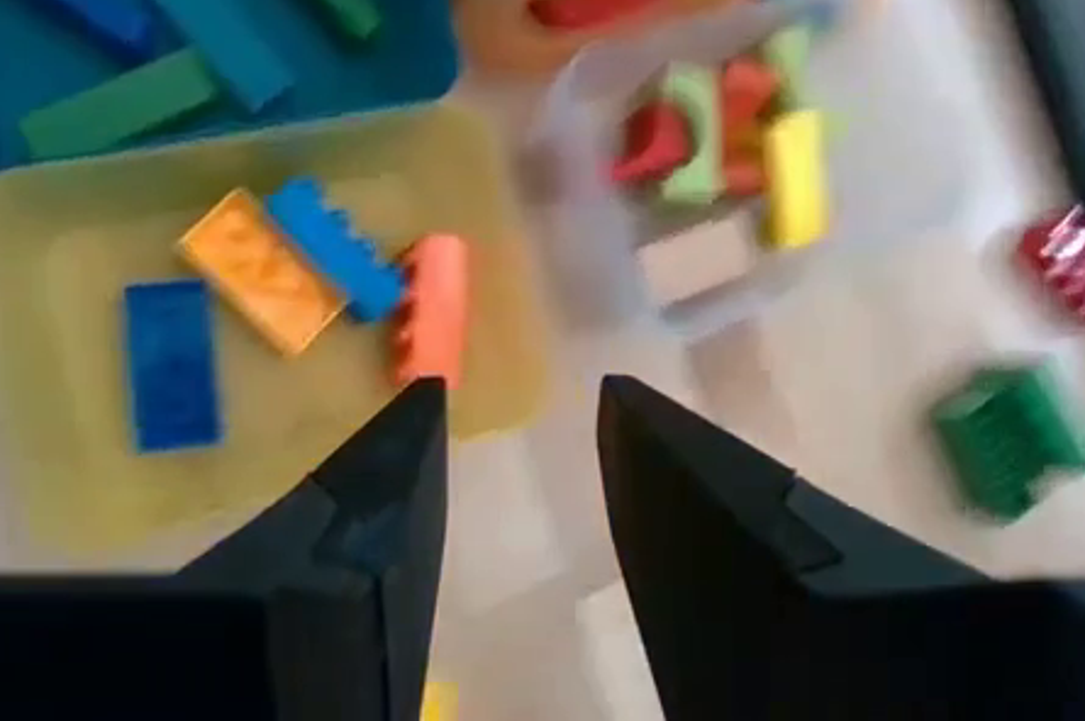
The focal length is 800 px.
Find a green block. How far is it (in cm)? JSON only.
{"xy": [1008, 437], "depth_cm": 41.4}
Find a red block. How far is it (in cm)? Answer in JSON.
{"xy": [1076, 261], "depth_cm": 45.4}
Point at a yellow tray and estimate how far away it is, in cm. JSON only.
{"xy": [20, 244], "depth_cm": 31.7}
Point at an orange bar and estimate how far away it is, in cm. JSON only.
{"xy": [432, 308], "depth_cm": 33.1}
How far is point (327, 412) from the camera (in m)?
0.341
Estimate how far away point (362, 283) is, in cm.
31.5
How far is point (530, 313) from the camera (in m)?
0.373
